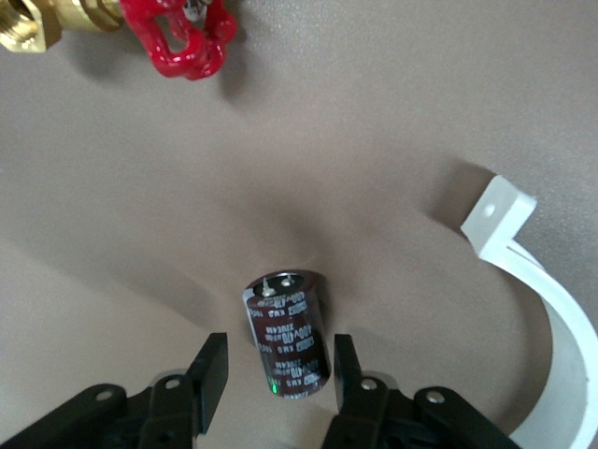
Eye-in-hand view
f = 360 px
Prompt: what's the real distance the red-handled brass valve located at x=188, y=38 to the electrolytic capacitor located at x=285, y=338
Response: 4.3 in

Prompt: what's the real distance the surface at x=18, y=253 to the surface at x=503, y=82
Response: 9.0 in

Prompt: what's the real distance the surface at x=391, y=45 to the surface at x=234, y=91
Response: 2.4 in

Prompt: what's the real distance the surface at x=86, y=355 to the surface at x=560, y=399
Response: 9.2 in

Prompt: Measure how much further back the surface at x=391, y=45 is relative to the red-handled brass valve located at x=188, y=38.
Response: 0.9 in

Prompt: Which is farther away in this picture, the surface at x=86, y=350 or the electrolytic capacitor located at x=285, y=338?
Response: The surface at x=86, y=350

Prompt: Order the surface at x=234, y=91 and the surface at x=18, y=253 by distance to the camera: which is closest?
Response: The surface at x=234, y=91

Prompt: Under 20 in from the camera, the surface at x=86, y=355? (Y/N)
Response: Y

